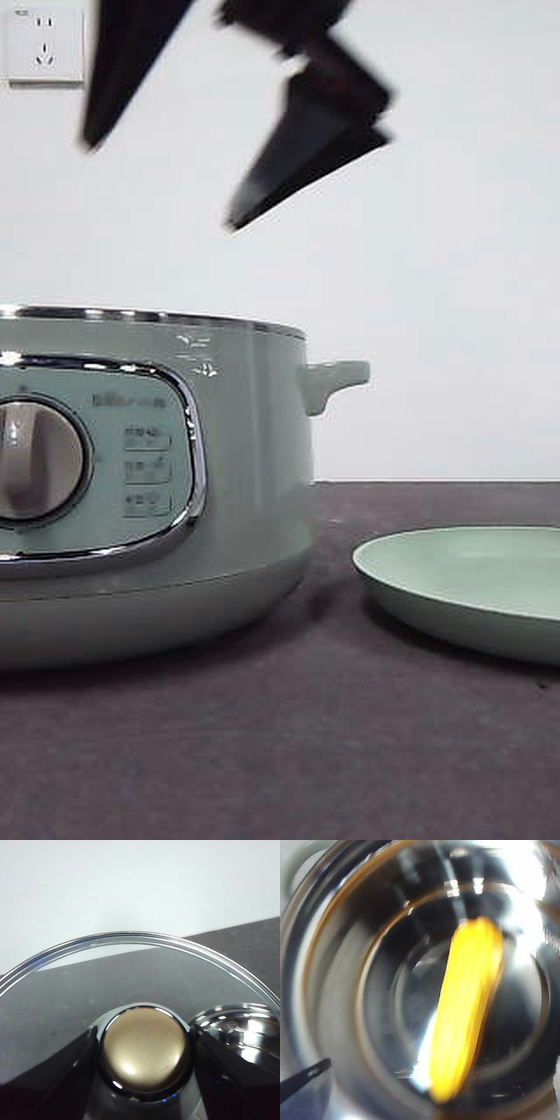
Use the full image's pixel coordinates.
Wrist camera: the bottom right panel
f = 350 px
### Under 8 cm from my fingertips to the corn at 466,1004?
no

